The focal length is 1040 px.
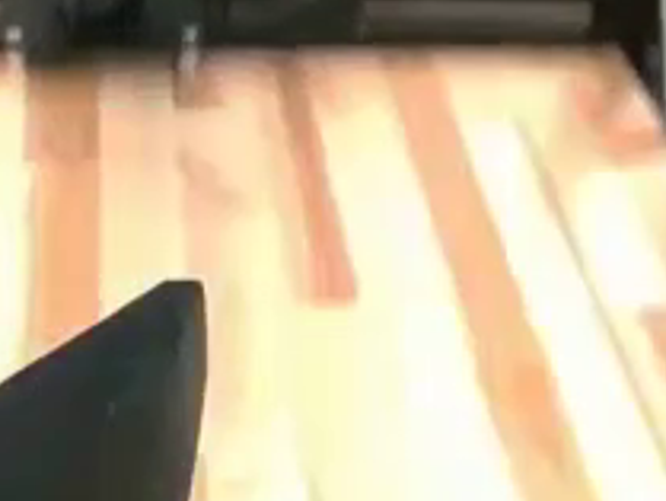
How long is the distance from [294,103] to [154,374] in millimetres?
567

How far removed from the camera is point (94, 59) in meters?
0.65

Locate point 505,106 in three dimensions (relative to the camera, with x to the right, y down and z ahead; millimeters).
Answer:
(113, -94, 668)

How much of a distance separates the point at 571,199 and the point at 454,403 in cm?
17.3

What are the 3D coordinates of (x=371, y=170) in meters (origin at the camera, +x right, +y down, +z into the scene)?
(0.023, -0.048, 0.611)

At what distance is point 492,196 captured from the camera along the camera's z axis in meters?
0.61

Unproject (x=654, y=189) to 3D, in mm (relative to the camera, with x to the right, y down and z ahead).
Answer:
(198, -38, 631)

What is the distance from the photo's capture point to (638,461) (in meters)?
0.50

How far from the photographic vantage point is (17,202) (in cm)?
56.2

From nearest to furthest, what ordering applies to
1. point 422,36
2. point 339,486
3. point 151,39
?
point 339,486 < point 151,39 < point 422,36

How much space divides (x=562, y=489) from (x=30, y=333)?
0.26 metres

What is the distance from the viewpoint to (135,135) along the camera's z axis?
0.61 m

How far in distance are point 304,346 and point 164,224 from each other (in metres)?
0.11

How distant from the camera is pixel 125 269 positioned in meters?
0.54

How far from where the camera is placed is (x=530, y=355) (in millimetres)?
532

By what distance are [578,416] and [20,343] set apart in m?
0.27

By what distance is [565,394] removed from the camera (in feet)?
1.70

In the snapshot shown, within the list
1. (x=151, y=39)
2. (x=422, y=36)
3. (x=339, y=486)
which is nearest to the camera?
(x=339, y=486)

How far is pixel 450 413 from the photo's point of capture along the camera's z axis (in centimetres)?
50.4

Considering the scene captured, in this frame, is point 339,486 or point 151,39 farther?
point 151,39

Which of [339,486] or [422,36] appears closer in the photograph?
[339,486]

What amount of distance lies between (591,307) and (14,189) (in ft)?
1.05
